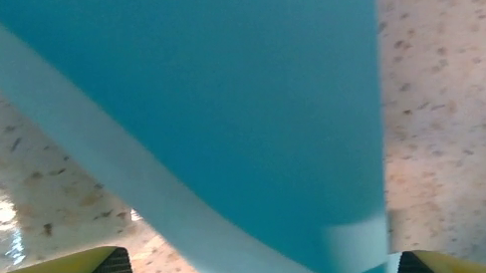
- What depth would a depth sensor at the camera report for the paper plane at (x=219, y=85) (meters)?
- roughly 0.094 m
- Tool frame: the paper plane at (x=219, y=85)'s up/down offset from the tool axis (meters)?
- up: 0.038 m
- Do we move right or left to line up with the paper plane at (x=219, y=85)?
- left
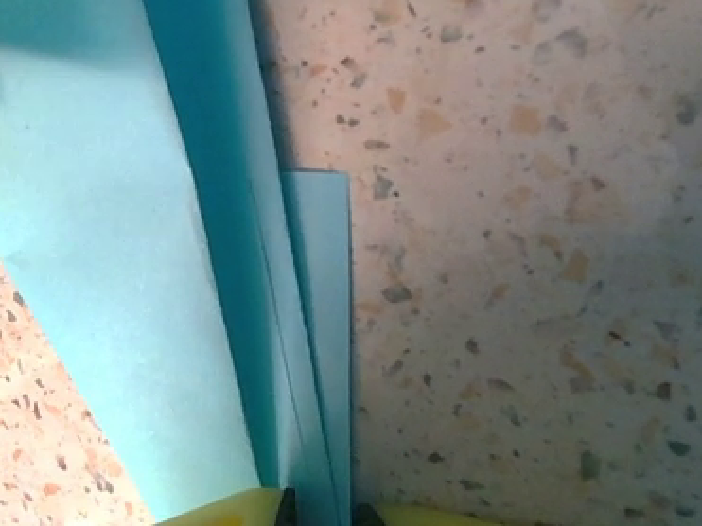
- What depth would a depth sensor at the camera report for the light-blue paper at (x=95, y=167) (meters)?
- roughly 0.090 m
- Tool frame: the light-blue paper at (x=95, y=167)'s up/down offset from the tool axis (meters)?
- up: 0.041 m
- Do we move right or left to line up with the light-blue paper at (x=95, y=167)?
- left
